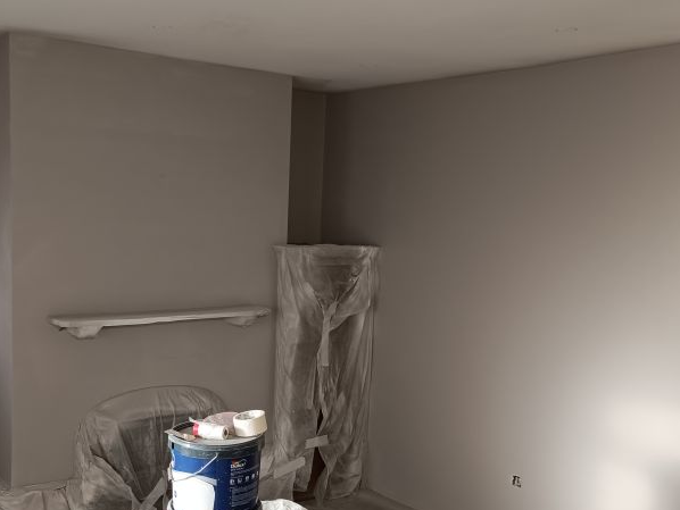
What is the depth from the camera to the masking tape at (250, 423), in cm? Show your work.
Opposite edges: (232, 423), (267, 423)
Real size across the view ≈ 10.7 cm
Size in the image = 267 - 232 = 35 px
Focal length ≈ 810 px
Depth = focal length * real size / size in the image = 810 * 10.7 / 35 = 247.6 cm
